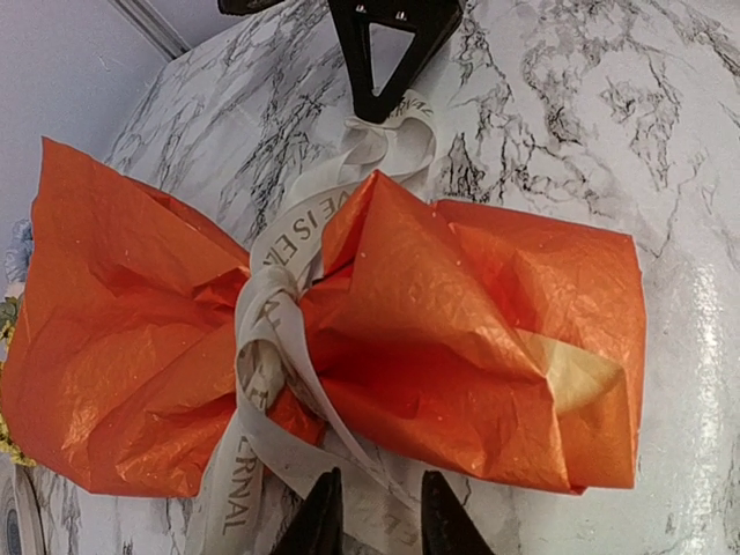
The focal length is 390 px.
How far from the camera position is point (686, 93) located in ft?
0.45

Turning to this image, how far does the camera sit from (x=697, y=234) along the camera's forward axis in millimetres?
117

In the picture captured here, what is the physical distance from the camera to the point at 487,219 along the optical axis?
118 mm

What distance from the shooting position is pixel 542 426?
8.3 cm

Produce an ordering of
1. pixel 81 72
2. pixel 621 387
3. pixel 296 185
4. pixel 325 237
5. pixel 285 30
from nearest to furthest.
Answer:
pixel 621 387 → pixel 325 237 → pixel 296 185 → pixel 285 30 → pixel 81 72

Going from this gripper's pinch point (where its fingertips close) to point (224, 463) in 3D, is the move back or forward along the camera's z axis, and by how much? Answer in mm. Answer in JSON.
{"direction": "forward", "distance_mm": 26}

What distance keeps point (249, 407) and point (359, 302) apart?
1.88 inches

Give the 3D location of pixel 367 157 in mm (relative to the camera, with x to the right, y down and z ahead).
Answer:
(-5, -69, 204)

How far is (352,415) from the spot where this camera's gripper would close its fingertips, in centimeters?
2.9

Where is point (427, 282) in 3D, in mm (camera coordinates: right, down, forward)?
(13, -1, 99)

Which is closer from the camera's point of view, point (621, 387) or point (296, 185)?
point (621, 387)

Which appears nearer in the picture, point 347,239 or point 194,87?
point 347,239

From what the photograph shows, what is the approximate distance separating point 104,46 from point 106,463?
609 mm

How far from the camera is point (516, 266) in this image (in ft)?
0.34

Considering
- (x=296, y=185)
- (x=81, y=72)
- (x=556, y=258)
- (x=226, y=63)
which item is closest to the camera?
(x=556, y=258)

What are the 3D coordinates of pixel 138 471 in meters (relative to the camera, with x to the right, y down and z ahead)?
(-0.107, 0.083, 0.139)

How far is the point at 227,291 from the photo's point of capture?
0.538 feet

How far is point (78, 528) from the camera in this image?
0.20 m

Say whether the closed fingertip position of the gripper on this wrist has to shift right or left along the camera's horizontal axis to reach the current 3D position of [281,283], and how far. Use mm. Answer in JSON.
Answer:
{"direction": "left", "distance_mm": 31}

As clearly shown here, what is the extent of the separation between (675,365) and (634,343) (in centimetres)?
4.8

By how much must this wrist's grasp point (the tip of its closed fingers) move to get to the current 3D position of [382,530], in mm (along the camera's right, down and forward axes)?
(1, 39, 35)

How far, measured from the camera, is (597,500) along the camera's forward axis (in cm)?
10.2

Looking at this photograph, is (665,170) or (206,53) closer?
(665,170)

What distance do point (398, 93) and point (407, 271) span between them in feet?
0.43

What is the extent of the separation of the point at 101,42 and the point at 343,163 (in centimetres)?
55.1

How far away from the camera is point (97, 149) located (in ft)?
1.47
